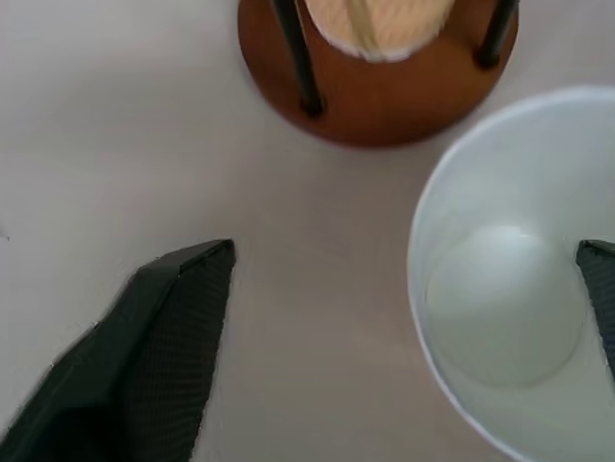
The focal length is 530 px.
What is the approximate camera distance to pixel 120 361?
0.064 metres

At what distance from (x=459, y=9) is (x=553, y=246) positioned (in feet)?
0.321

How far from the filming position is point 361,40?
0.183 m

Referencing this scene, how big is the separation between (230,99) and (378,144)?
2.47 inches

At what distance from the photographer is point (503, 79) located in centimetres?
20.0

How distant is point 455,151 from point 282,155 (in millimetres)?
101

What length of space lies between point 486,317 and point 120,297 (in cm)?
13.9

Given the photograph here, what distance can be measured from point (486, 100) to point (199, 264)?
0.155m

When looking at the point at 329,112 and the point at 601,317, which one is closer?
the point at 601,317

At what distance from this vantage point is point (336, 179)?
201mm

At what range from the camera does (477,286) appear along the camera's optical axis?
183mm

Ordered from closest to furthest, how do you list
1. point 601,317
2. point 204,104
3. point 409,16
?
1. point 601,317
2. point 409,16
3. point 204,104

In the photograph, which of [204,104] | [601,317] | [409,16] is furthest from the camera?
[204,104]

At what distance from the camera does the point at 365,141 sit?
197 mm

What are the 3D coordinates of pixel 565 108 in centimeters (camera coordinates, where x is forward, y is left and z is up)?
(11.1, -5.7, 2.7)

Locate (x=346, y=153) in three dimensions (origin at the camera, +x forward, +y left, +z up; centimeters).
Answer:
(20.3, -1.5, 3.0)

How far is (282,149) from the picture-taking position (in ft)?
0.675

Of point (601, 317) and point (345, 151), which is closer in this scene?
point (601, 317)

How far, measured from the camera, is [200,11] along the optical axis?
220mm

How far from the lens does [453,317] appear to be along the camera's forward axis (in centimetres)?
18.2

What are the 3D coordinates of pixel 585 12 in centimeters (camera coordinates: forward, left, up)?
(19.8, -11.1, 8.8)

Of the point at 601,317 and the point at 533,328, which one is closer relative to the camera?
the point at 601,317
